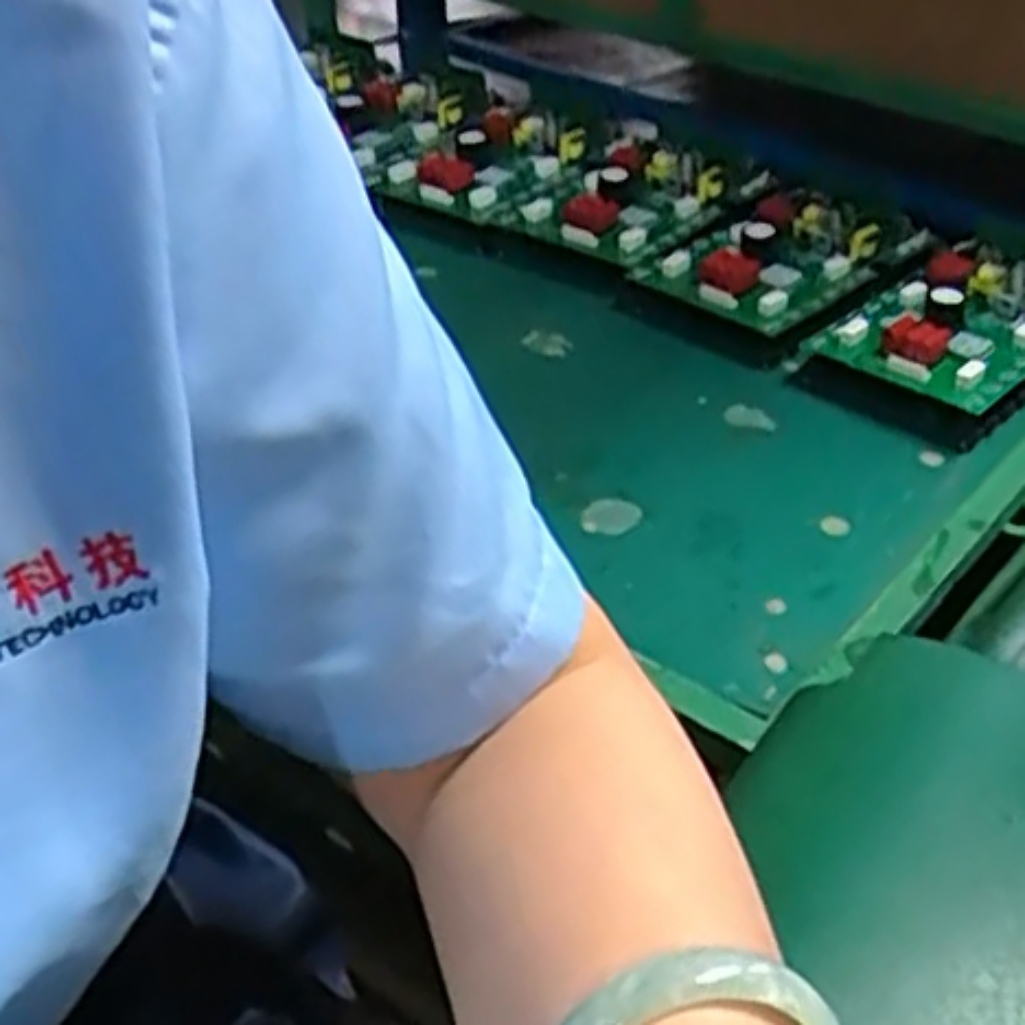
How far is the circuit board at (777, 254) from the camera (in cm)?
90.6
